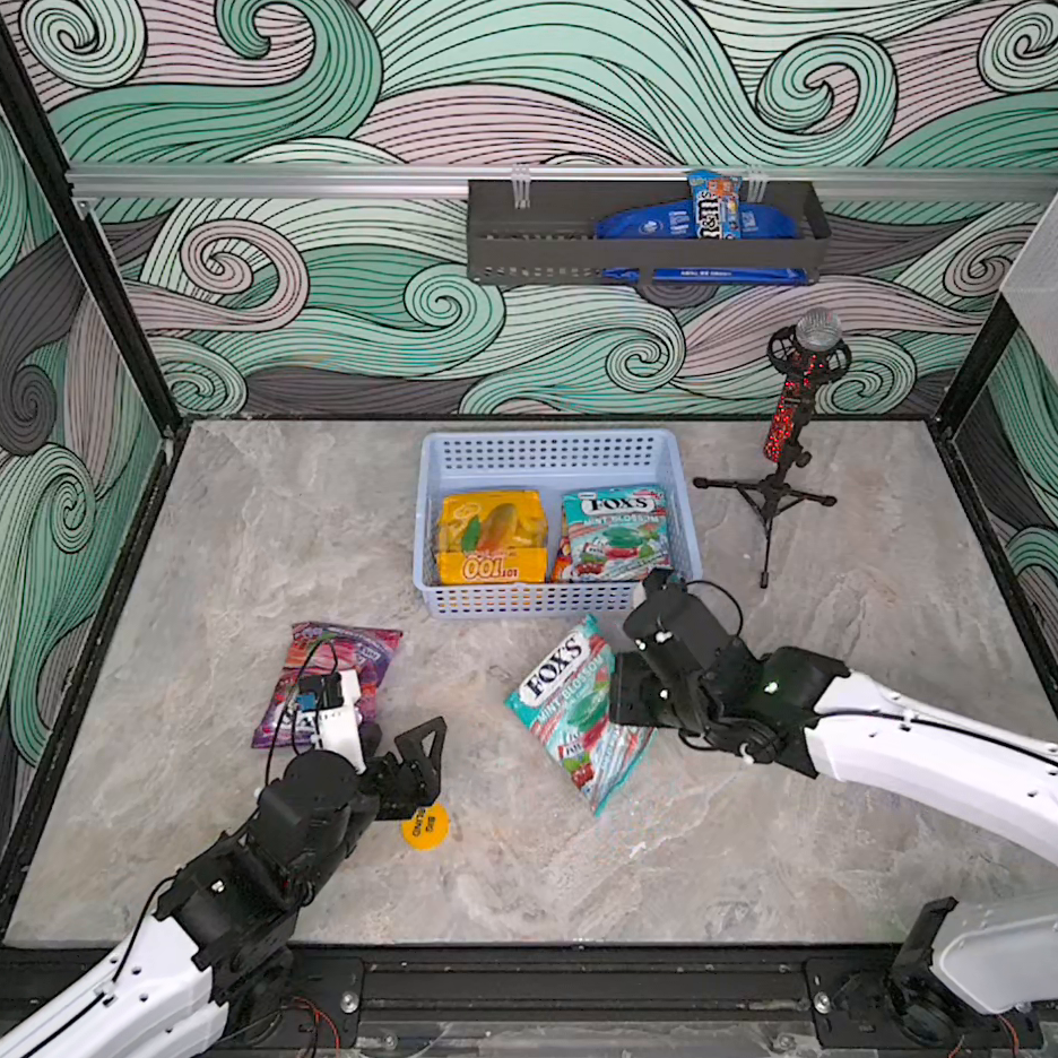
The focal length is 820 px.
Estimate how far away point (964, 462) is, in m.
1.251
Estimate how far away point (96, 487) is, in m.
1.087
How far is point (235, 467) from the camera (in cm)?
118.0
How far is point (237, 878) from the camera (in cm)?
62.4
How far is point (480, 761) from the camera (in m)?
0.901
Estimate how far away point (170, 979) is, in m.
0.549
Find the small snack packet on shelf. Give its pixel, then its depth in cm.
(717, 194), 92.5 cm
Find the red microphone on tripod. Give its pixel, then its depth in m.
(814, 352), 0.962 m
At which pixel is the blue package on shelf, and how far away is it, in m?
(759, 220), 0.939 m
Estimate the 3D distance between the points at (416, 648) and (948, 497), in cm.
75.9
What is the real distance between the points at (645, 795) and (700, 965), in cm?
16.2
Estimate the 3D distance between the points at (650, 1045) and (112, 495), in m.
0.921
